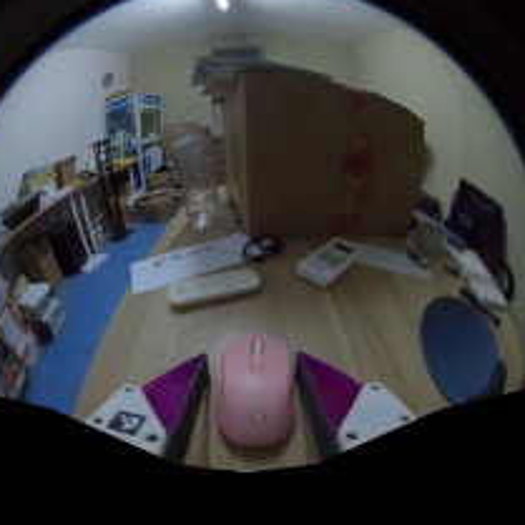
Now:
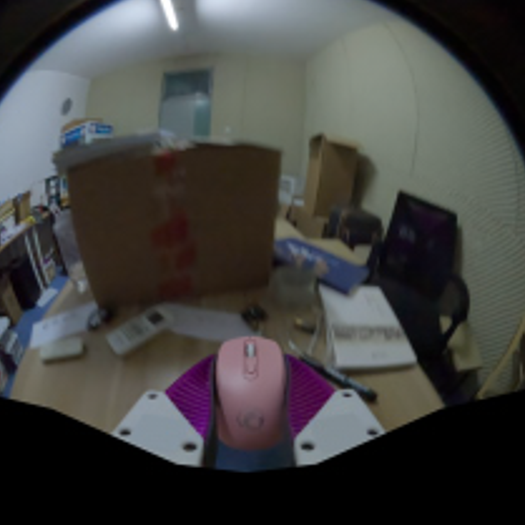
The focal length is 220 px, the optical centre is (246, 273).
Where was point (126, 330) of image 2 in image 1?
[319, 258]
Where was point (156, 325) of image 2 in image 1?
[350, 255]
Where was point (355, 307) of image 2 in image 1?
[470, 261]
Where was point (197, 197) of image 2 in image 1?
[382, 137]
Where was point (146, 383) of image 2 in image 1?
[372, 313]
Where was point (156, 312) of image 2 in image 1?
[340, 243]
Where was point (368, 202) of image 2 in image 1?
[427, 185]
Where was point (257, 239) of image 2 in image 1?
[412, 189]
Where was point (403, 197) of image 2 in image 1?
[463, 184]
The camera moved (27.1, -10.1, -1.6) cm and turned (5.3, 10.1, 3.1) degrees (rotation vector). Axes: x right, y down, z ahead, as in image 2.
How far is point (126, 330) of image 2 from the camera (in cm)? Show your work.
Same point in image 1: (319, 258)
Lens distortion: too large to triangulate
Estimated depth ≈ 34.9 cm
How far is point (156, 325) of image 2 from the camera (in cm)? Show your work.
Same point in image 1: (350, 255)
Lens distortion: too large to triangulate
Estimated depth ≈ 36.9 cm
